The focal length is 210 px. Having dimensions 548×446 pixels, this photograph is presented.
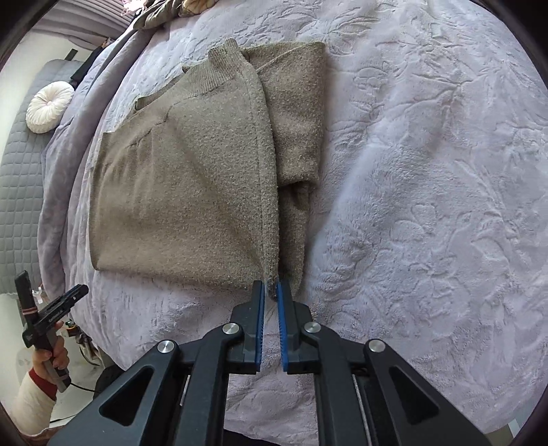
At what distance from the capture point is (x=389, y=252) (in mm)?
133

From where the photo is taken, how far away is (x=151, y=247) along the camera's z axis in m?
0.23

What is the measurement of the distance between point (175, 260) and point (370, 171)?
0.20 m

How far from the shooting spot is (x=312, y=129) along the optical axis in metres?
0.15

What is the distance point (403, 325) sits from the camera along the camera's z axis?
12.4cm

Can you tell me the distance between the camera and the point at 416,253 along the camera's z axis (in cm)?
12.4

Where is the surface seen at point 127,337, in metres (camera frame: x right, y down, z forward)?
(-0.252, 0.182, 0.277)

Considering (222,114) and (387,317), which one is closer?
(387,317)

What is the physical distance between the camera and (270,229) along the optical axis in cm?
15.0

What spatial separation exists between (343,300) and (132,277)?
0.29 metres

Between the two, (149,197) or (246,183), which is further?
(149,197)

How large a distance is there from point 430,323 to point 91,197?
0.54 metres

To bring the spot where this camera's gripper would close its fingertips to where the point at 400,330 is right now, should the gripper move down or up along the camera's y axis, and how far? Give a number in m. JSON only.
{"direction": "down", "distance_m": 0.036}

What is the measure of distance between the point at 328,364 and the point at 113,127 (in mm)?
561

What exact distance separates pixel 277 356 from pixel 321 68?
25.9 cm

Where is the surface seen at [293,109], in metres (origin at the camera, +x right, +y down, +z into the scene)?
(0.019, -0.104, 0.154)

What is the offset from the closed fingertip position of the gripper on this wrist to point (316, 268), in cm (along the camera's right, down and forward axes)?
(3.5, -1.0, 2.7)

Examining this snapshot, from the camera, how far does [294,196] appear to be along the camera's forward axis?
0.520ft

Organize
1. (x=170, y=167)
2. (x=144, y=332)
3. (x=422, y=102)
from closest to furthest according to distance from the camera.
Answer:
(x=422, y=102), (x=170, y=167), (x=144, y=332)

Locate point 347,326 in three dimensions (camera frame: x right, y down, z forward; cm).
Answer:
(5.9, 7.0, 14.3)

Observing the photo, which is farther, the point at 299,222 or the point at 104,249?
the point at 104,249

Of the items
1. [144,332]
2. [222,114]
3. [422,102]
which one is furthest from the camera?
[144,332]

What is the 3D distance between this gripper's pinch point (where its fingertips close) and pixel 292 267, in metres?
0.03

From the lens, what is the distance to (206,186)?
0.18 metres

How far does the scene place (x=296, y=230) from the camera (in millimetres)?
154

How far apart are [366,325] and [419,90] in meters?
0.20

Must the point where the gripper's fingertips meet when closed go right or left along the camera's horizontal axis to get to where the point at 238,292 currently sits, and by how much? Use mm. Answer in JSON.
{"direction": "left", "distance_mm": 29}
